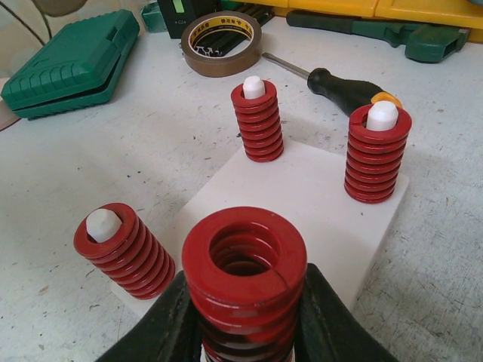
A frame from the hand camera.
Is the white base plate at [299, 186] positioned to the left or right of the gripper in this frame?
right
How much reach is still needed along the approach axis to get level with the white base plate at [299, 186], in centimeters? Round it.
Estimated 10 cm.
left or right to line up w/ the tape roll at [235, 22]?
Confirmed: left.
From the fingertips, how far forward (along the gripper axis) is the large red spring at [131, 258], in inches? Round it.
Around 1 in forward.
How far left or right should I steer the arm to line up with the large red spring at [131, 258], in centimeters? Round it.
Probably 5 cm to the left.
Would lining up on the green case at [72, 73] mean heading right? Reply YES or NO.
NO
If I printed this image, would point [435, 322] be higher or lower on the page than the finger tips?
Point [435, 322] is lower in the image.
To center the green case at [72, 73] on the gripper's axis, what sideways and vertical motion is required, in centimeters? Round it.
Move 19 cm to the left and 3 cm up.
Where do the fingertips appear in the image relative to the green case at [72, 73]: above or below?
In the image, the fingertips are below the green case at [72, 73].
